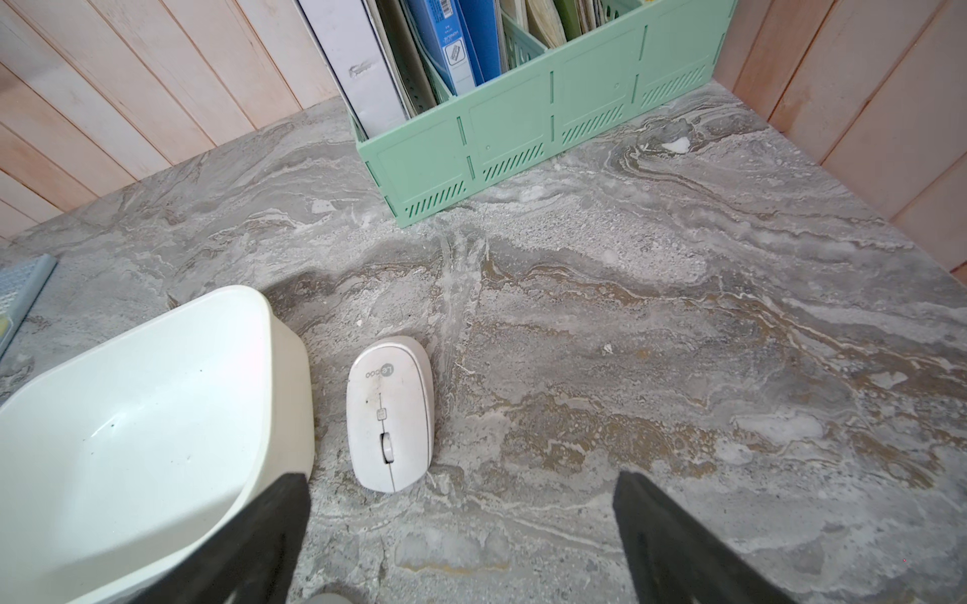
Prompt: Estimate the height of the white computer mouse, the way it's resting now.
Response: 3.2 cm

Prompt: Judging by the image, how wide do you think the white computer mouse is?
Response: 6.0 cm

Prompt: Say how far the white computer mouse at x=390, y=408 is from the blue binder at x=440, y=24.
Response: 25.2 cm

